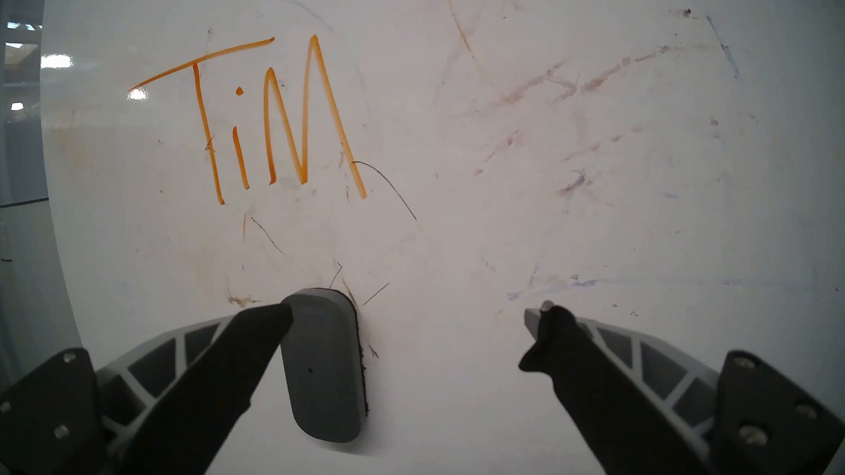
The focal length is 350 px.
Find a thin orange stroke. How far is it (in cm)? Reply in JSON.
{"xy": [193, 63], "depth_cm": 26.4}
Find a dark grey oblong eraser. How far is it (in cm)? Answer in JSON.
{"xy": [319, 347], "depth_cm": 25.0}
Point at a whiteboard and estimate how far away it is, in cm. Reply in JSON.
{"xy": [601, 78], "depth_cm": 19.9}
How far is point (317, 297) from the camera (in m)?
0.247
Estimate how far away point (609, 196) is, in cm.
21.0
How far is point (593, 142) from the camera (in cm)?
20.7
